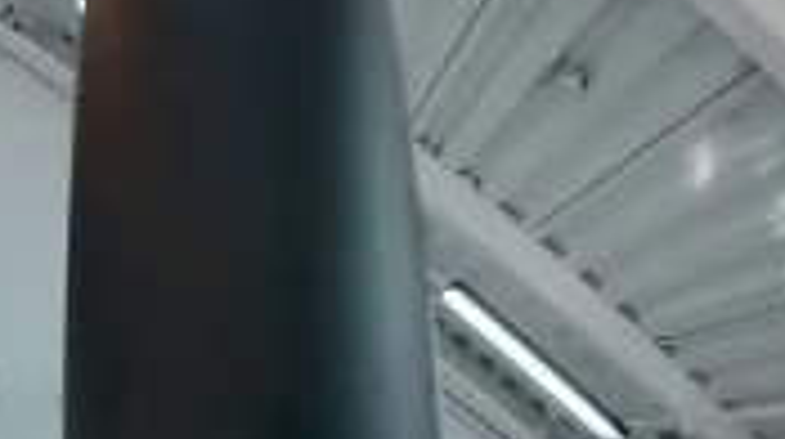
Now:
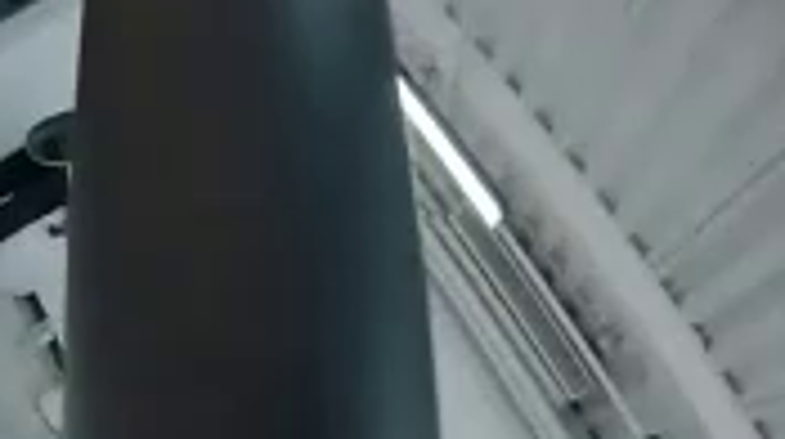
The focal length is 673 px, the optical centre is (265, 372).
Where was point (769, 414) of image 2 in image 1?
[552, 229]
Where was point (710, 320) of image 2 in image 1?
[472, 161]
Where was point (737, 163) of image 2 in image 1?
[453, 10]
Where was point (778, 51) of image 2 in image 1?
out of view
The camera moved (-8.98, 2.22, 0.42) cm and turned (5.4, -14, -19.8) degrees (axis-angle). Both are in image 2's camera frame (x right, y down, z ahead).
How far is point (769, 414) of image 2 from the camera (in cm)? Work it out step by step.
Match in image 1: (552, 229)
Lens distortion: too large to triangulate
Estimated depth ≈ 241.0 cm
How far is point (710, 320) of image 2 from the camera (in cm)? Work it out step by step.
Match in image 1: (472, 161)
Lens distortion: too large to triangulate
Estimated depth ≈ 251.2 cm
